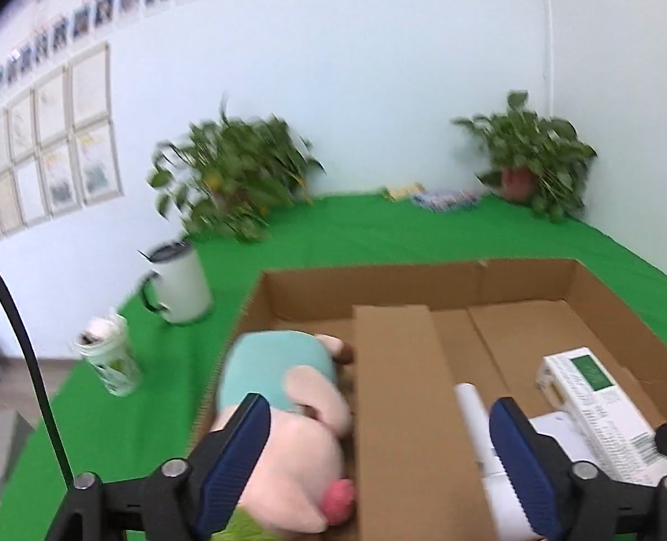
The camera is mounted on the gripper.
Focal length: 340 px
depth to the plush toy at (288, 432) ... 8.1 inches
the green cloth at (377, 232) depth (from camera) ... 32.2 inches
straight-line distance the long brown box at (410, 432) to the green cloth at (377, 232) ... 24.9 inches
